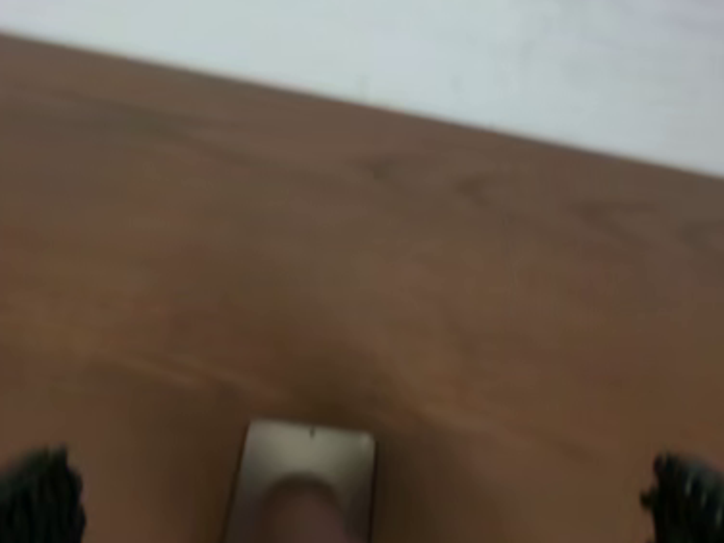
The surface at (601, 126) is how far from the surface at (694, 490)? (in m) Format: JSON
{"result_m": 0.571}
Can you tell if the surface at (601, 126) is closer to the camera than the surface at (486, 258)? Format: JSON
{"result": false}
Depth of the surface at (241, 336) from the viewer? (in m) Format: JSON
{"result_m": 0.414}
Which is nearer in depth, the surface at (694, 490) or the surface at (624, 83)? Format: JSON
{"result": "surface at (694, 490)"}
